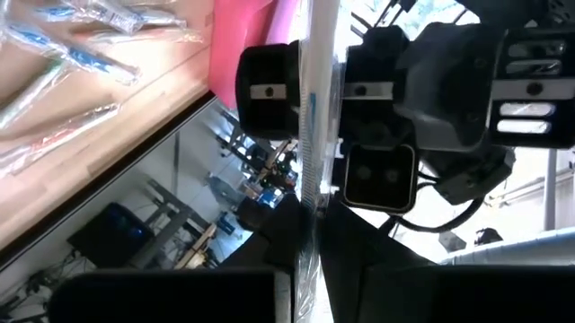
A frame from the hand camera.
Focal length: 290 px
Q1. camera to point (497, 243) distance pls
No need to be exact. Say it as you would aloud.
A1. one hundred four inches

Q2. camera to point (164, 197) distance pls
No need to be exact. Say it as you would aloud.
A2. one hundred twenty-four inches

Q3. Camera-to-point (199, 236) range? No need to be exact. Say it as you would aloud.
A3. one hundred twenty inches

Q4. What's the distance from my viewpoint to point (459, 69)? No need to be exact. Say it as you would aloud.
A4. five inches

Q5. Depth estimate for point (30, 155), please. No need to be exact. Say it as you would aloud.
A5. thirteen inches

